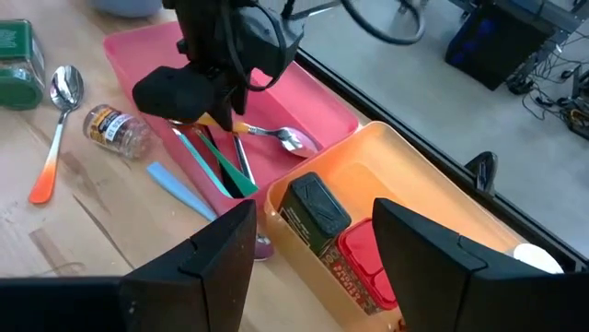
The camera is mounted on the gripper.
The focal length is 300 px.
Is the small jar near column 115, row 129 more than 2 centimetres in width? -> Yes
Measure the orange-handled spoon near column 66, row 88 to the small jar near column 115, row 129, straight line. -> Roughly 10.0 centimetres.
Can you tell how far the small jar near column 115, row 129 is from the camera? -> Somewhere near 29.6 centimetres.
